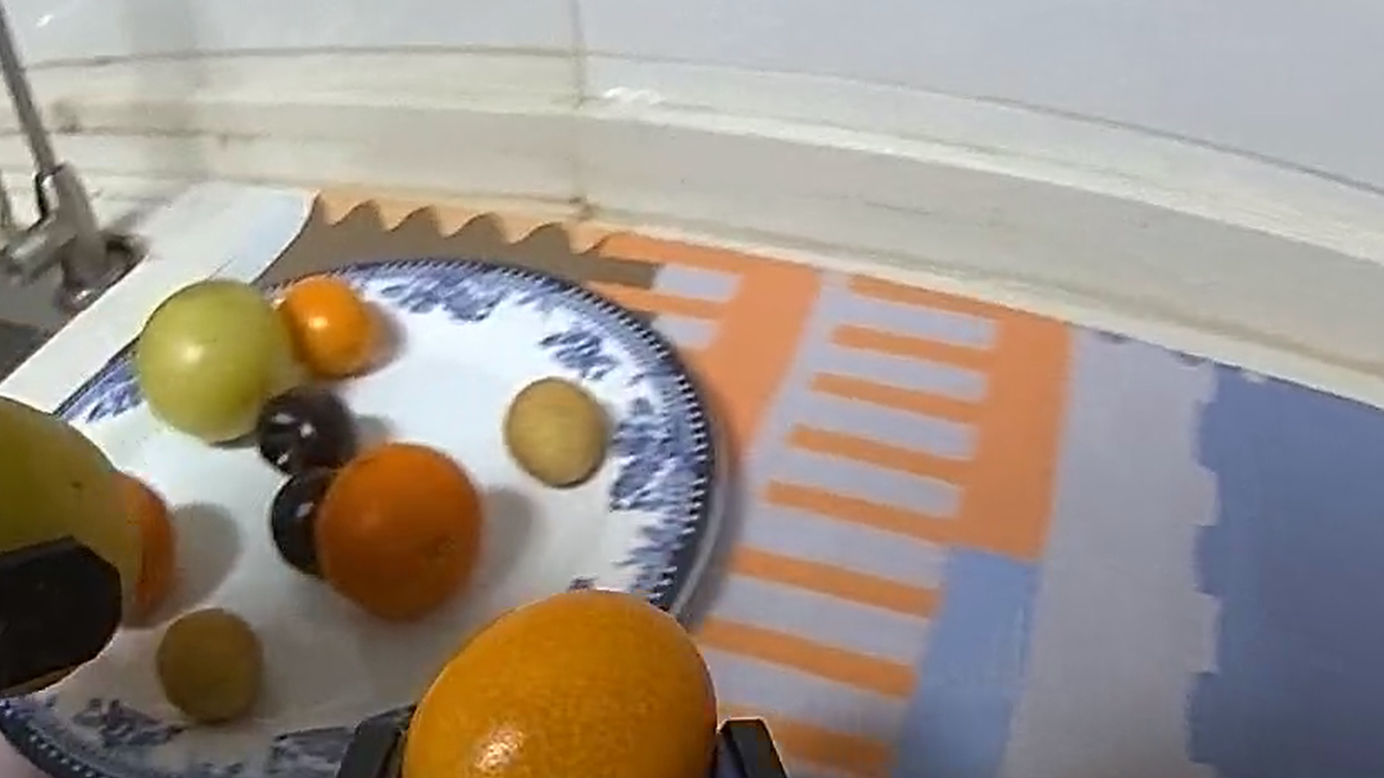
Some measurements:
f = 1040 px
Does the blue-patterned plate at [472, 328] have to move left or right to be centred horizontally in the picture?
=> right
If the large yellow fruit at [556, 745] is the reference, is the blue-patterned plate at [472, 328] closer to the camera or farther away?
=> farther
Hey, the place where the blue-patterned plate at [472, 328] is: how would the smaller orange at [397, 518] have to move to get there, in the camera's left/right, up/down and forward/back? Measure in inches. Count right and down and forward as positive.
=> (+0.4, -2.3, +3.9)
Which is it in the photo: is the large yellow fruit at [556, 745] up or down from the blue-patterned plate at [472, 328]?
=> down
